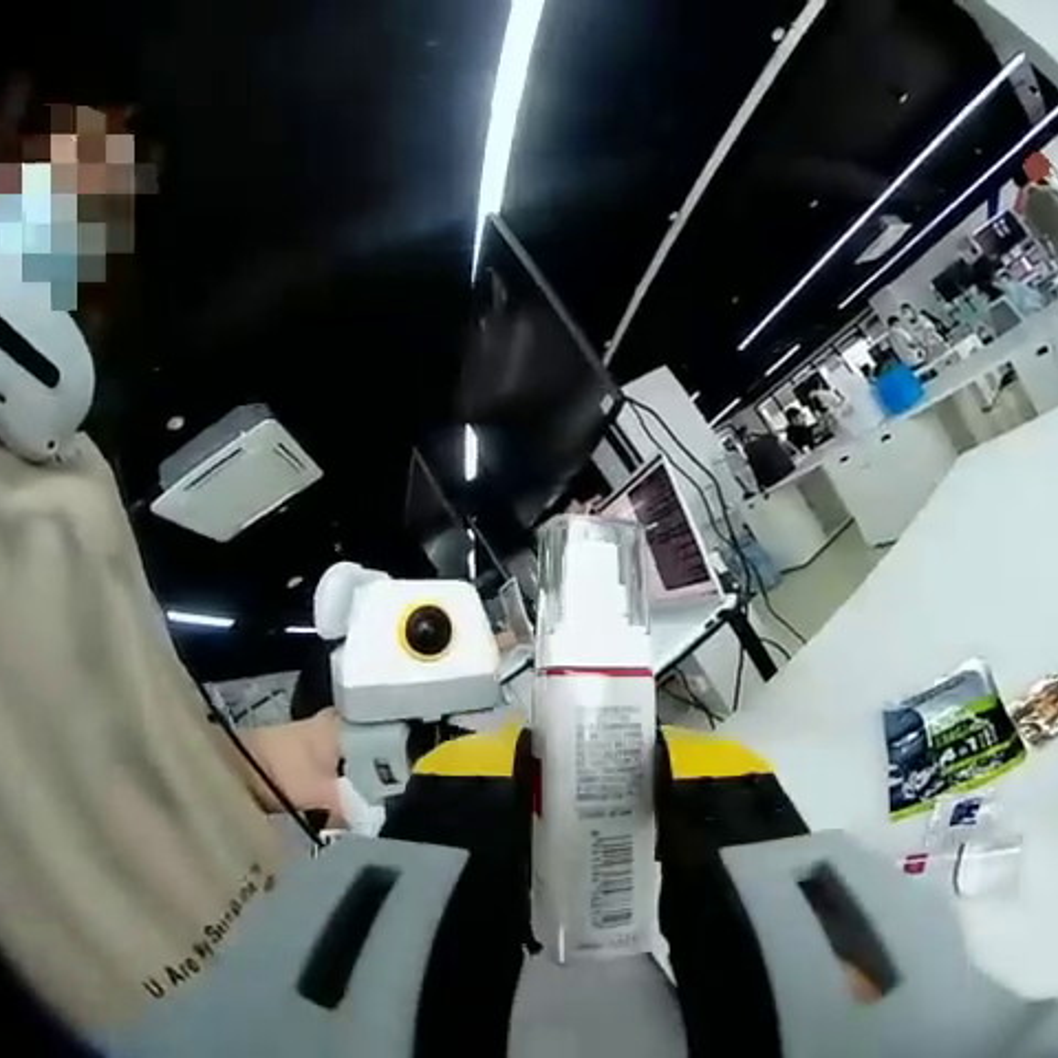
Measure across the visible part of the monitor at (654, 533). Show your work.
Real span ≈ 22.4 cm
Endpoints: (628, 480), (687, 598)
Span in the image = sqrt((687 - 628)^2 + (598 - 480)^2) = 132 px
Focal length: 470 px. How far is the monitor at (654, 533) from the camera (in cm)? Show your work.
Depth = focal length * real span / span in the image = 470 * 22.4 / 132 = 79.8 cm
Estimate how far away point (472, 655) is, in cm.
20.0
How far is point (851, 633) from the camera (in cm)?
57.7
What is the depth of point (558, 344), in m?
0.554
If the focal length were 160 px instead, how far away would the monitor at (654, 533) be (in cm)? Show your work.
Depth = focal length * real span / span in the image = 160 * 22.4 / 132 = 27.2 cm
